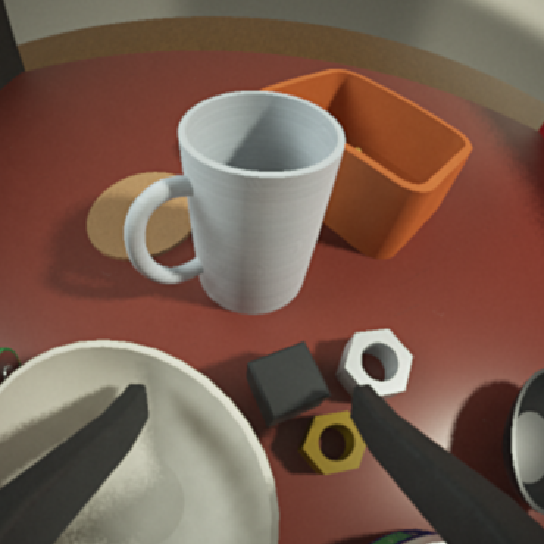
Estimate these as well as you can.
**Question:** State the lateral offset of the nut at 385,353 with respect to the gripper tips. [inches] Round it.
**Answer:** 3 right

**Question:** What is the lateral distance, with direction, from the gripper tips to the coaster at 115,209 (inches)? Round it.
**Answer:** 4 left

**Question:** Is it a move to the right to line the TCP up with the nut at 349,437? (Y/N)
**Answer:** Y

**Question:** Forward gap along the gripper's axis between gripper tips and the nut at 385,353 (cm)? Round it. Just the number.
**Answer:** 5

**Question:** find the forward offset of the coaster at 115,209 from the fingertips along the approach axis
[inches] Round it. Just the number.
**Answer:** 5

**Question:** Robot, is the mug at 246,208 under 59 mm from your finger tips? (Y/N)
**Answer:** N

